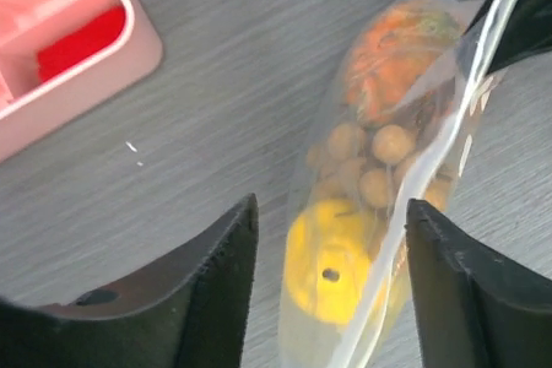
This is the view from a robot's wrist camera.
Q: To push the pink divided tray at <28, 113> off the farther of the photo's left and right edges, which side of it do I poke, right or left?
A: left
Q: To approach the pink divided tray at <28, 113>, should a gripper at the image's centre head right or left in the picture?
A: left
